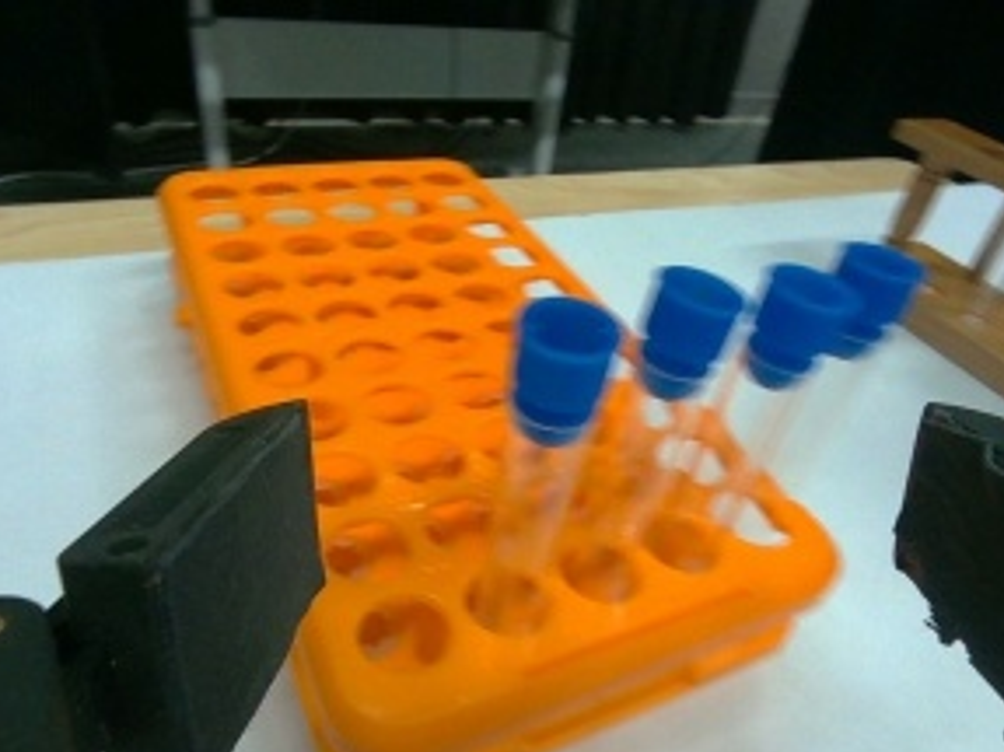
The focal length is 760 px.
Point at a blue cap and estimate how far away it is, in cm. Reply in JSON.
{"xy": [568, 327], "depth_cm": 11.5}
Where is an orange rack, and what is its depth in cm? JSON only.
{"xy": [362, 267], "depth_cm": 25.1}
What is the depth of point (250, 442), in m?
0.084
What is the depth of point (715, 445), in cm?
15.6
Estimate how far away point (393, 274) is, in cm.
26.0
